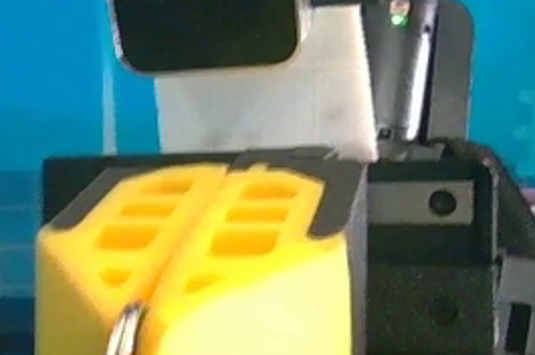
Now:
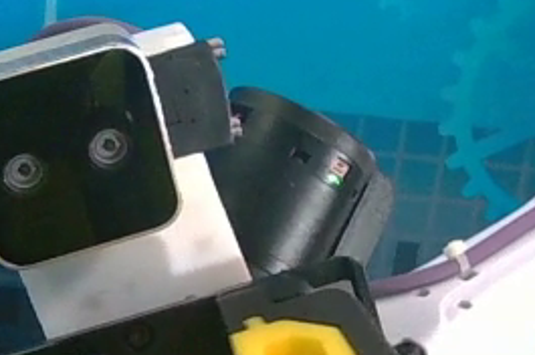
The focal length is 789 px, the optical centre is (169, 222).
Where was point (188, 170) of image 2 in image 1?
moved
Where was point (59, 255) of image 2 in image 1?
moved
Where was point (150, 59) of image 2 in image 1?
moved
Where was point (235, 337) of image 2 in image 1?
moved
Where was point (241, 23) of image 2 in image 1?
hidden
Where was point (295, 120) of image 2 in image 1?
moved
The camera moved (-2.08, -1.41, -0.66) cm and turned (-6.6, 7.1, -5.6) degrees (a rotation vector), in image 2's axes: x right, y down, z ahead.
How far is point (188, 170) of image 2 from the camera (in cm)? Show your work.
In image 1: it moved, so can't triangulate
Depth ≈ 17.5 cm
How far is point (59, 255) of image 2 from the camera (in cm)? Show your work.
In image 1: it moved, so can't triangulate
Depth ≈ 17.0 cm
